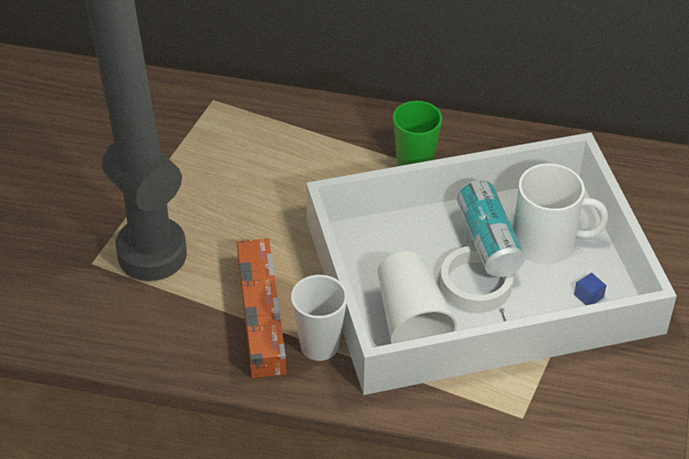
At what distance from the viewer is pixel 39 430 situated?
2.794 meters

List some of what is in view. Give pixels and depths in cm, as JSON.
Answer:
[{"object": "can", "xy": [490, 229], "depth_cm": 197.4}]

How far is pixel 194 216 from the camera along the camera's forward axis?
6.861 feet

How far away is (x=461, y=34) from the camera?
2447 millimetres

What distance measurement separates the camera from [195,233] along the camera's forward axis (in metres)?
2.070

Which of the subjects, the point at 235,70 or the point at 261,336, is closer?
the point at 261,336

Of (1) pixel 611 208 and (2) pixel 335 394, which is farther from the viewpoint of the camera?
(1) pixel 611 208

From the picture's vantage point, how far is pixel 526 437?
1.852 meters

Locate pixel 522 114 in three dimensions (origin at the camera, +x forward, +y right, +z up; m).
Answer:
(2.545, 0.295, 0.191)

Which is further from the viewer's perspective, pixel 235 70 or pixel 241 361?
pixel 235 70

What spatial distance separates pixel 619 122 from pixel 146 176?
0.949m

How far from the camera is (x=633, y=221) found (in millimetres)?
1991

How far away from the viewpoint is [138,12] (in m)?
2.556

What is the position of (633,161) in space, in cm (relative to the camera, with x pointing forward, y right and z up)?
(217.1, 40.8, 9.6)

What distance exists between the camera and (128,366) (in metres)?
1.918

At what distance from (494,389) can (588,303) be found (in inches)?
7.20

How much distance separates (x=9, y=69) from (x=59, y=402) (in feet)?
2.567

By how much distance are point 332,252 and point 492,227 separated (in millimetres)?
209
